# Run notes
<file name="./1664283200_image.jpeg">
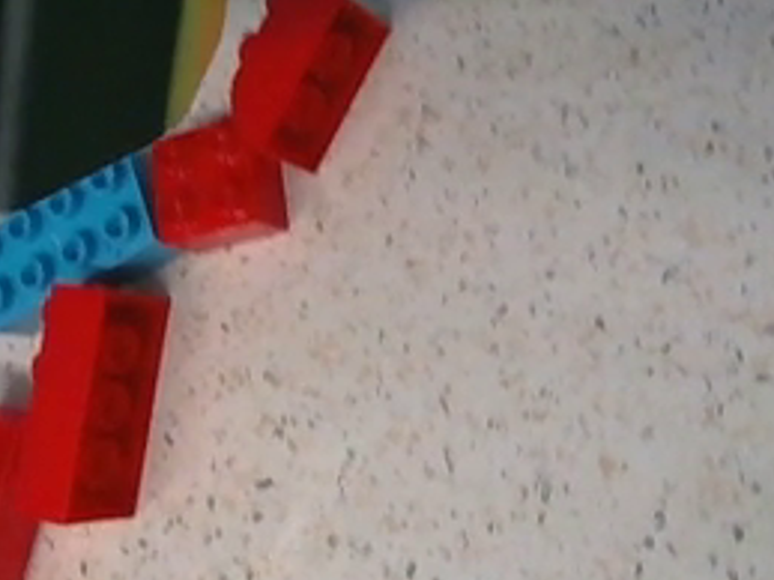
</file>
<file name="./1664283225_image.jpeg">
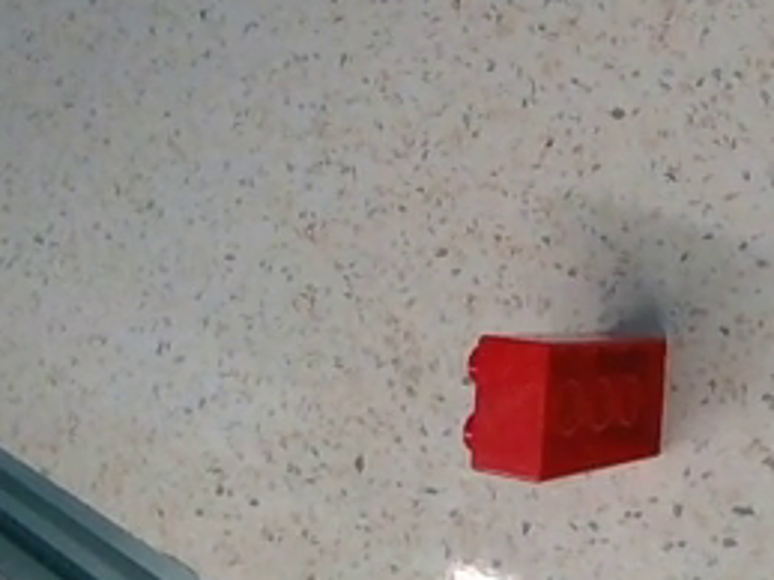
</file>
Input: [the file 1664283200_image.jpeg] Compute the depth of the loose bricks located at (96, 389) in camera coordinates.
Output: around 12.5 inches
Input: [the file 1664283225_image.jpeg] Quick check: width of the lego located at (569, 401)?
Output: around 1.3 inches
